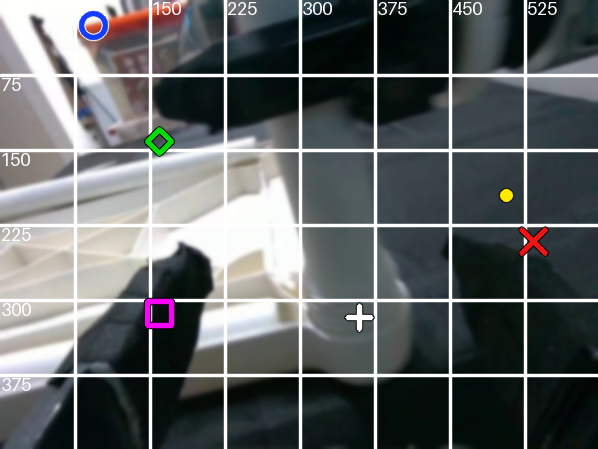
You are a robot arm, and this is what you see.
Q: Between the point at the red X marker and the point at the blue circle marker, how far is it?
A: around 1223 mm
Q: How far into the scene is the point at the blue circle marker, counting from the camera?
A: around 1044 mm
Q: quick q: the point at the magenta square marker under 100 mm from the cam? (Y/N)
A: Y
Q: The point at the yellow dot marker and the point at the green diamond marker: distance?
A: around 662 mm
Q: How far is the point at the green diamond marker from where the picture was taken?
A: around 763 mm
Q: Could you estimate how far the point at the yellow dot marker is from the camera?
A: around 306 mm
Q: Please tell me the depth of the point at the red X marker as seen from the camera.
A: around 249 mm
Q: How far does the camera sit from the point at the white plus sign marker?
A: around 176 mm
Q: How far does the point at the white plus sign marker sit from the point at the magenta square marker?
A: around 118 mm
